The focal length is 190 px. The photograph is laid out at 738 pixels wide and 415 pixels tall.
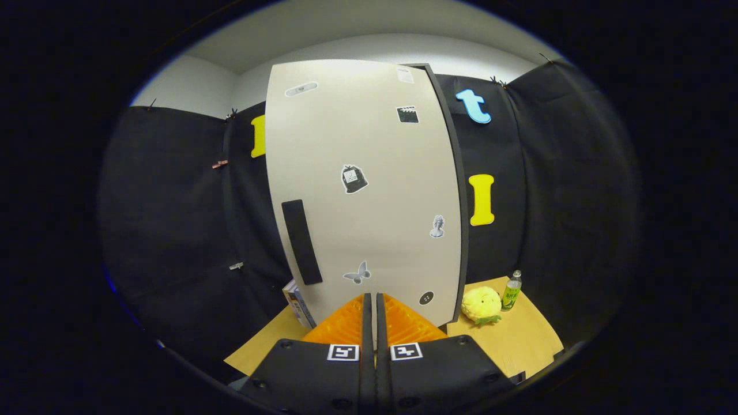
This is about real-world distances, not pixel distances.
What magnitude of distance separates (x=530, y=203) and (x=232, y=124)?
1956 mm

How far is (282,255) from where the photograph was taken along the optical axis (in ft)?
3.207

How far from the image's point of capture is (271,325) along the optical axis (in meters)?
0.581

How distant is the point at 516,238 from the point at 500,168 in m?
0.491

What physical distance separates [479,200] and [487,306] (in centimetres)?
62.2

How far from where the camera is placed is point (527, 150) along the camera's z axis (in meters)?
0.769

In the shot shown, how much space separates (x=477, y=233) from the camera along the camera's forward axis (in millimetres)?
926

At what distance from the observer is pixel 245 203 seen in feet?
3.021

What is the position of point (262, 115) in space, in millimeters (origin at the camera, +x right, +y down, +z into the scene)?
(-677, -695, 847)

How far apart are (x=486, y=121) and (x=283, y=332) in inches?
61.00

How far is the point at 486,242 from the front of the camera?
92.9 centimetres

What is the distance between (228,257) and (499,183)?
1.636m

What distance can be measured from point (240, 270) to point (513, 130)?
1938mm

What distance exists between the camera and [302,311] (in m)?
0.621

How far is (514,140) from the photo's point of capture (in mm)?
803

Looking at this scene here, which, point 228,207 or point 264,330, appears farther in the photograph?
point 228,207

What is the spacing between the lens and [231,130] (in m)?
0.851

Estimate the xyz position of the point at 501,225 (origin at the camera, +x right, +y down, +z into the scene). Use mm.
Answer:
(731, 65, 902)

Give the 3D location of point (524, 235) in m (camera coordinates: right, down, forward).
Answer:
(0.915, 0.142, 0.877)

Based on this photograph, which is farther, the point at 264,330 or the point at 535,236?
the point at 535,236
